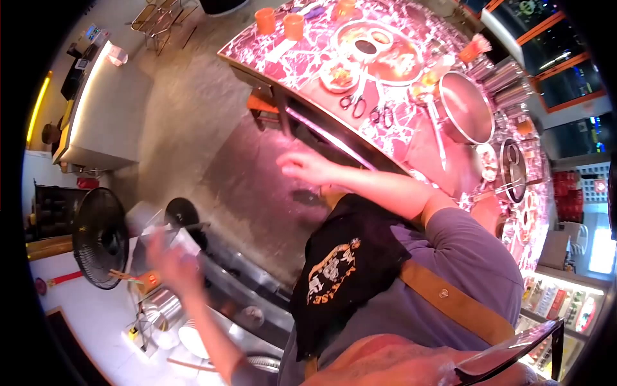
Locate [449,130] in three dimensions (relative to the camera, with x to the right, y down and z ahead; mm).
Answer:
(522, -271, 665)

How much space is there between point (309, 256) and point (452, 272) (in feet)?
1.304

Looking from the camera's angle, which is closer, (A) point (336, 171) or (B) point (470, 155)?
(A) point (336, 171)

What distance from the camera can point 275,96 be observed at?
31.18 inches

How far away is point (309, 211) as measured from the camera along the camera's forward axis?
4.722ft

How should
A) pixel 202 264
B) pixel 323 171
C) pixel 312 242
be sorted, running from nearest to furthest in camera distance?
pixel 323 171, pixel 312 242, pixel 202 264

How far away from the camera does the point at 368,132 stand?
0.676m

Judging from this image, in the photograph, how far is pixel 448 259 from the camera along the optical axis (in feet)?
0.622

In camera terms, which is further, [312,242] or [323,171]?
[312,242]

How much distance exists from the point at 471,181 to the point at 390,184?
61.8 centimetres

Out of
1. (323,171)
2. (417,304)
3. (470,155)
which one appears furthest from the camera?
(470,155)

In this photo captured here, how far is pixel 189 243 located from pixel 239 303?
451 millimetres

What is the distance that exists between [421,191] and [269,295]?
1.315 metres

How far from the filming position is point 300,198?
143.6cm

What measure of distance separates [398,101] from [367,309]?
75.3cm

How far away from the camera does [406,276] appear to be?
21.0cm

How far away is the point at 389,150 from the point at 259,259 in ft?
3.956

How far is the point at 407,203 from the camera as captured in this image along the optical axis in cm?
39.8

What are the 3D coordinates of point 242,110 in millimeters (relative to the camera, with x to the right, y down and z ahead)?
(-661, -697, 1396)

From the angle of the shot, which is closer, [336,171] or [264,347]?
[336,171]

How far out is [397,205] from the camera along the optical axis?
40.6 cm

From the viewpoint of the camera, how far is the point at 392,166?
922 millimetres

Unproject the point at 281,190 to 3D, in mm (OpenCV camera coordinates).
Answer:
(-309, -45, 1420)
